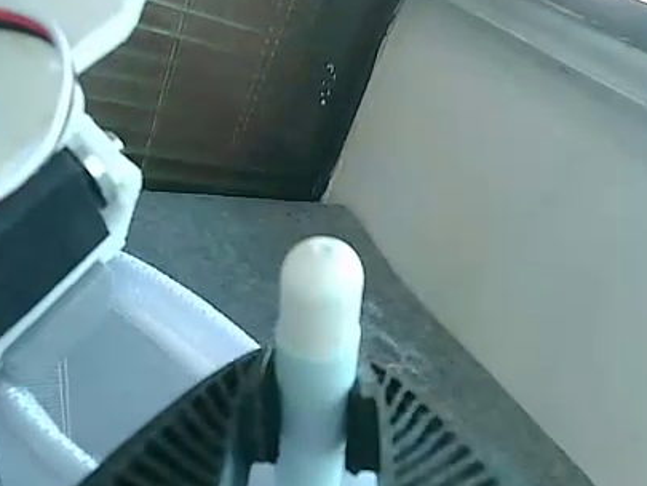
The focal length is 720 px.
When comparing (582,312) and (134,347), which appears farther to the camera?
(582,312)

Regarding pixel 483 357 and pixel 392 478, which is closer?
pixel 392 478

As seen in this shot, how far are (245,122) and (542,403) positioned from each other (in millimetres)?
353

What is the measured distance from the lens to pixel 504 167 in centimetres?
55.1

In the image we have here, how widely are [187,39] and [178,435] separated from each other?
1.742ft

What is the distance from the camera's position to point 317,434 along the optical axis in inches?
4.83

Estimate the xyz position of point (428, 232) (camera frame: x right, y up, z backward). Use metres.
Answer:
(0.091, 0.009, -0.615)

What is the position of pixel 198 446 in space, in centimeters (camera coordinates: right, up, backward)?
(-1.7, -2.8, -10.2)

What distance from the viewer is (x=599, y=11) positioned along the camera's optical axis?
44.0cm

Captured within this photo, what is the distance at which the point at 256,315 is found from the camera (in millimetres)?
494

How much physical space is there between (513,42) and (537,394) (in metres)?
0.26

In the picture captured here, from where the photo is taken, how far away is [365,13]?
2.109ft

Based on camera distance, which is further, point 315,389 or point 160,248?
point 160,248

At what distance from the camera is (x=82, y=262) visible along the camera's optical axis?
0.441 ft

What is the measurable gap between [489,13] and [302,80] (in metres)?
0.20

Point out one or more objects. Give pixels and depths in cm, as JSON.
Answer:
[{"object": "white stick", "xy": [317, 314], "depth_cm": 11.4}, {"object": "pouch", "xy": [130, 368], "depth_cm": 18.0}]

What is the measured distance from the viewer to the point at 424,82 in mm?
621

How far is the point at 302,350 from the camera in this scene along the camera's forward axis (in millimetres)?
116
